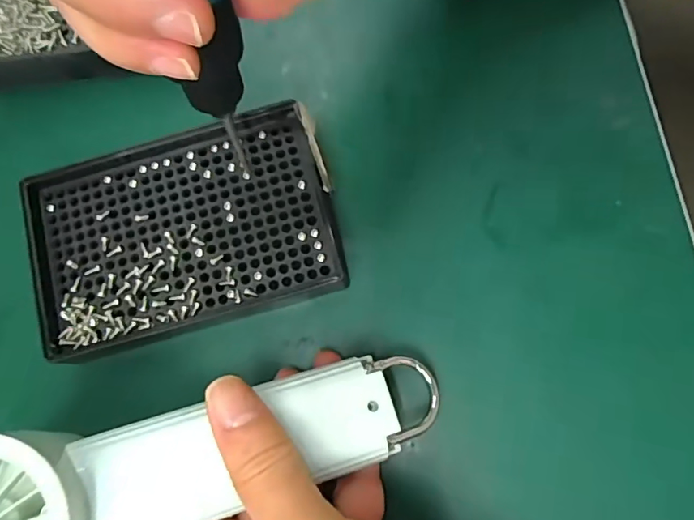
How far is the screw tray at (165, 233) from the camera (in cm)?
23.5
